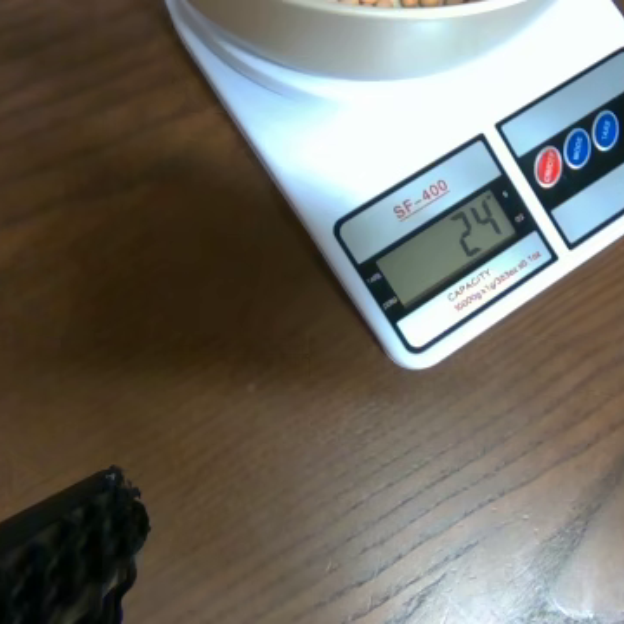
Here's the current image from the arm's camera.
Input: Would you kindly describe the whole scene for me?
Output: A white digital scale sits on a dark brown wood-grain surface, with a light-coloured bowl holding small brown pieces on top of it. A black, textured object, likely part of the gripper, is visible in the lower left corner.
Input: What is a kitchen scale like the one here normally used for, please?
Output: Weighing food and ingredients.
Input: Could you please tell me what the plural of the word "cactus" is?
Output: The plural of "cactus" is "cacti", although "cactuses" is also accepted.
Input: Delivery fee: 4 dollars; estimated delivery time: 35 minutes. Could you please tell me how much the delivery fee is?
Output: The delivery fee is 4 dollars.
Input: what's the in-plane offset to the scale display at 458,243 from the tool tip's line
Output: 2.3 centimetres to the right / 0.4 centimetres up.
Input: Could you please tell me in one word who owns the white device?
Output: Unknown
